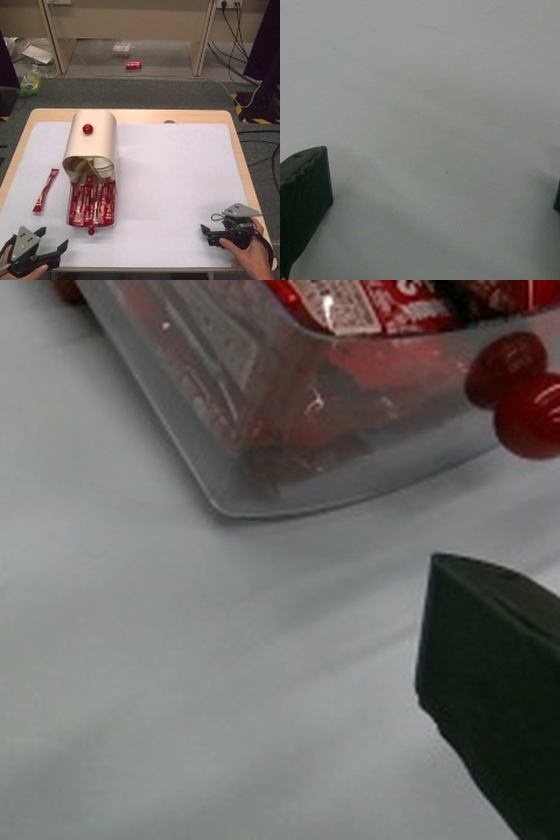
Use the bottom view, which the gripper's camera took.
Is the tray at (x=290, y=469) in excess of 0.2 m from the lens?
no
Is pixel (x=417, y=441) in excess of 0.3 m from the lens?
no
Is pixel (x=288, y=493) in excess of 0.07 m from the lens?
yes
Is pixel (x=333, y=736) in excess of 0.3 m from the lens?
no
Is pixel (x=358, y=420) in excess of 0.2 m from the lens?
no
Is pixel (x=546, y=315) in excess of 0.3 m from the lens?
no
